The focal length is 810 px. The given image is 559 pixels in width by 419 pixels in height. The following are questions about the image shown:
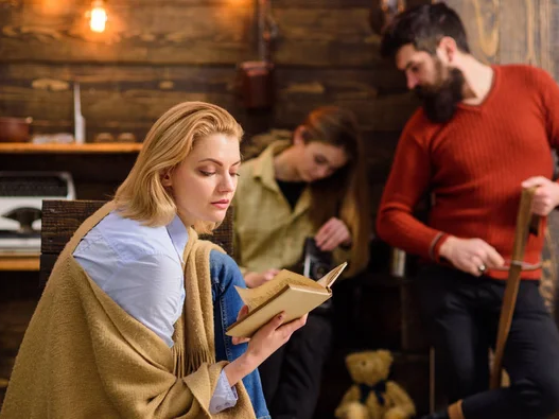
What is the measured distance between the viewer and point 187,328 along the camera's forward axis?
1.57 meters

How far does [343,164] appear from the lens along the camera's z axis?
3.11m

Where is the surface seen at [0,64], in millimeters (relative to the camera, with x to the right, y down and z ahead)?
(-1236, -644, 3579)

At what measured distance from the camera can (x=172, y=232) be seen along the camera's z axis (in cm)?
158

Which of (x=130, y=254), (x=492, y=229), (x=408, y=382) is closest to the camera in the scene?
(x=130, y=254)

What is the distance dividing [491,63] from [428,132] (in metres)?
0.47

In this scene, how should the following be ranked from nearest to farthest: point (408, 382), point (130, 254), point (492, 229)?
1. point (130, 254)
2. point (492, 229)
3. point (408, 382)

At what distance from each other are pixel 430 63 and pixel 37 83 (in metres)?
1.79

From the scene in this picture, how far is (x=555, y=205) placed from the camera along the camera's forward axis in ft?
8.71

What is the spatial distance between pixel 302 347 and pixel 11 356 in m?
1.42

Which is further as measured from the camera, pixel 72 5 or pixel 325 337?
pixel 72 5

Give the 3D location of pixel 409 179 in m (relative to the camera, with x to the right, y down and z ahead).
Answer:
(0.46, -0.11, 2.88)

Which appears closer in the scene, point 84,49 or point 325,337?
point 325,337

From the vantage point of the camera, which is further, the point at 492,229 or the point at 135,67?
the point at 135,67

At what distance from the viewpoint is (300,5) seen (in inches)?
141

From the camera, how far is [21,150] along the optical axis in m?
3.31

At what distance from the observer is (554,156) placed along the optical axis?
3041 mm

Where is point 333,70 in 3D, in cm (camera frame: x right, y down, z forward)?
(24, -62, 363)

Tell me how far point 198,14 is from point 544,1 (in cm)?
148

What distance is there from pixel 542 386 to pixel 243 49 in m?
1.97

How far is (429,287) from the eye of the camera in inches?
110

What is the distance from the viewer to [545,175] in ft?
9.06

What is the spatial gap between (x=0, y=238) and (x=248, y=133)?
1.14 m
